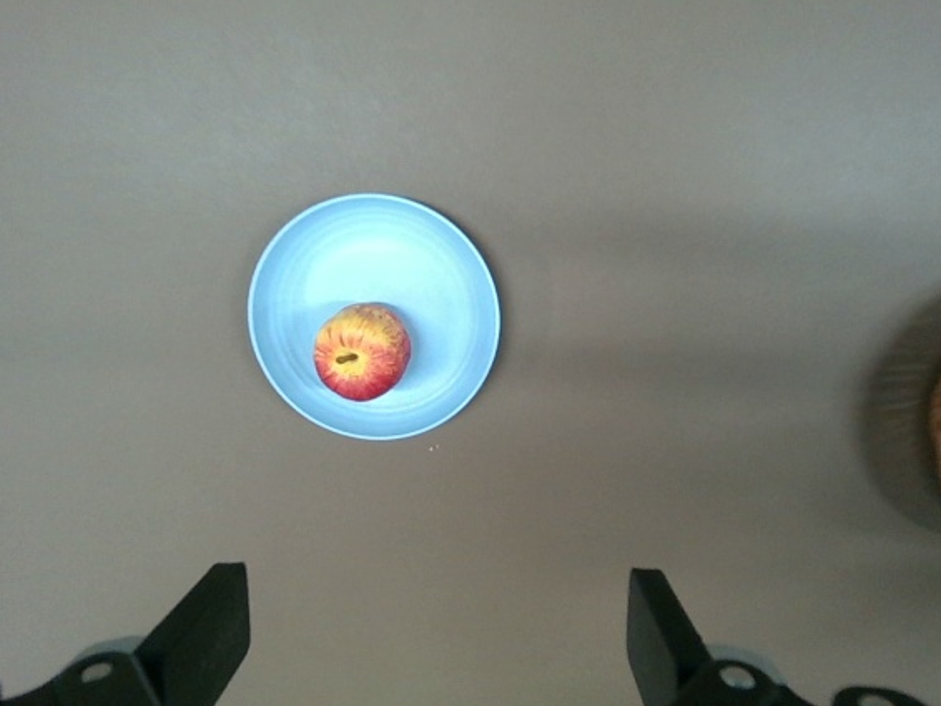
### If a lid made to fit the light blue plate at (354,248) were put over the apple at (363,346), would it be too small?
No.

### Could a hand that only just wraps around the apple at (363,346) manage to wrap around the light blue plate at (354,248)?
No.

